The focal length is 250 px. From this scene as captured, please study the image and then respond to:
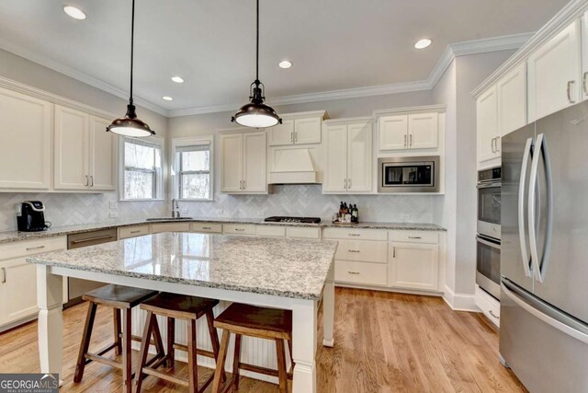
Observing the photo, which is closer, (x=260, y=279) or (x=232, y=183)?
(x=260, y=279)

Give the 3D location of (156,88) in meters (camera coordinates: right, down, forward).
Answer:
(-2.11, -1.65, 3.85)

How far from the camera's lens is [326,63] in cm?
311

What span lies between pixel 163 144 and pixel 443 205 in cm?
478

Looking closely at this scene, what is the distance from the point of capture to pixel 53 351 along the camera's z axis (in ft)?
5.23

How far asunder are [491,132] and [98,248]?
3.48m

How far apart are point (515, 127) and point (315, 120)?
2349 mm

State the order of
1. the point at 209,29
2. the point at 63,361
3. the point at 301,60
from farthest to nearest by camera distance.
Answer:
the point at 301,60
the point at 209,29
the point at 63,361

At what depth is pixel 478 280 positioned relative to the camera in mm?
2588

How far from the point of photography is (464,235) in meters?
2.76

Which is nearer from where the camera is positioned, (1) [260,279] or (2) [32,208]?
(1) [260,279]

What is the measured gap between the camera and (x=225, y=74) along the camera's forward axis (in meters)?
3.39

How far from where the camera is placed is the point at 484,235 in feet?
8.09

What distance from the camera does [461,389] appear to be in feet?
5.42

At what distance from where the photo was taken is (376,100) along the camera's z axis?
12.6ft

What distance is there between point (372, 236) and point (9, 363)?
3.57m

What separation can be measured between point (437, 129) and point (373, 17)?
162 cm

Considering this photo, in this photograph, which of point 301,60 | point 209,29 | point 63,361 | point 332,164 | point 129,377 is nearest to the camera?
point 129,377

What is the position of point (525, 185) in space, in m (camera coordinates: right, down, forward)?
(1.40, -0.07, 1.52)

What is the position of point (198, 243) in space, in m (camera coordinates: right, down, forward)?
(-0.77, 0.38, 2.03)

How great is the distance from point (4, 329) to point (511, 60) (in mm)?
5034

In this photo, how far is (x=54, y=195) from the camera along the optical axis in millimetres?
3090

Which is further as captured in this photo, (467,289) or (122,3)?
(467,289)
